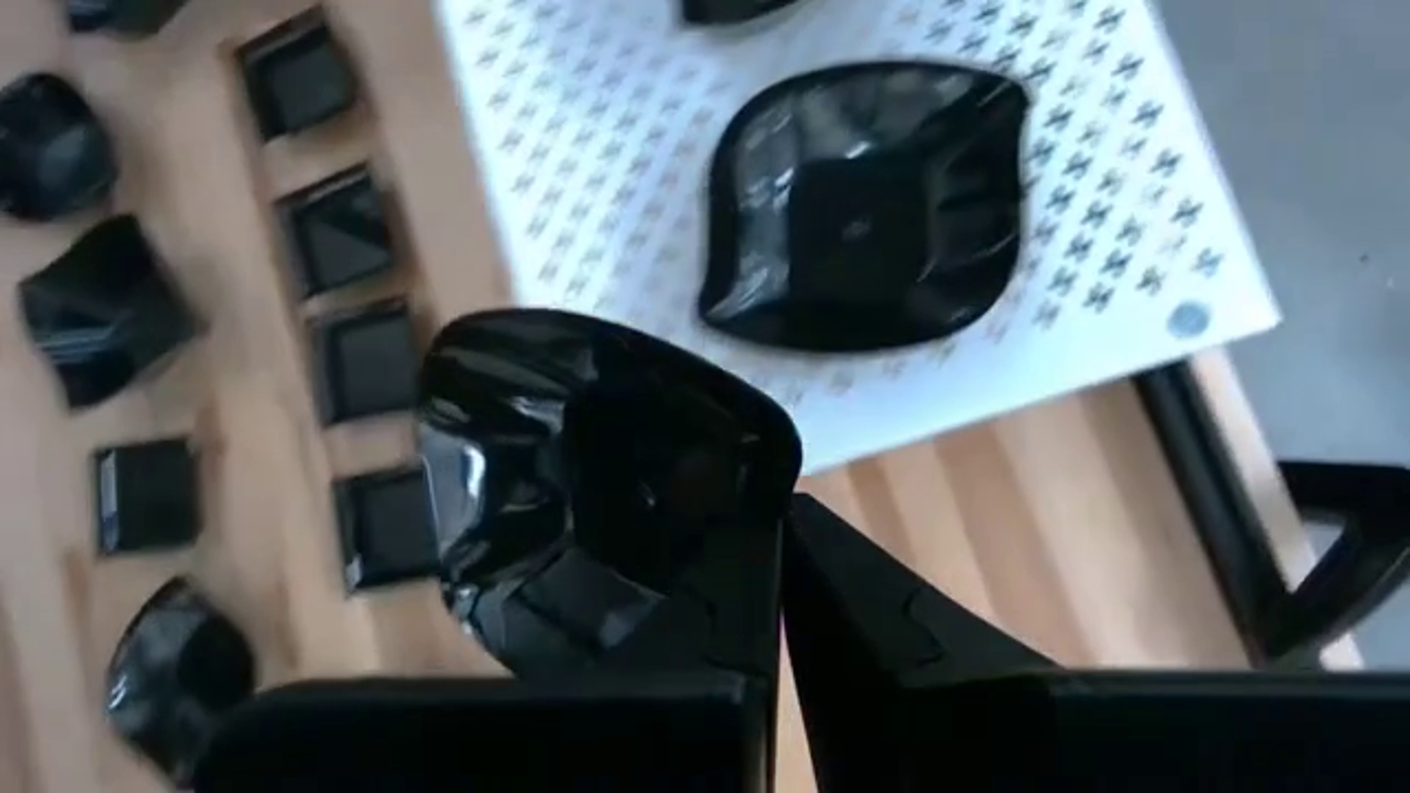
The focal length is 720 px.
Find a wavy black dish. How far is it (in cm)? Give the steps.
Pixel: (864, 168)
Endpoints: (710, 196), (1020, 216)
Size in pixels = sqrt((1020 - 710)^2 + (216 - 196)^2) = 311 px
Physical size ≈ 9.2 cm
Depth = focal length * physical size / size in pixels = 720 * 9.2 / 311 = 21.3 cm
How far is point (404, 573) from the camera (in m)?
0.374
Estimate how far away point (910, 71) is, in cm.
21.2
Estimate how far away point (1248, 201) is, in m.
1.129
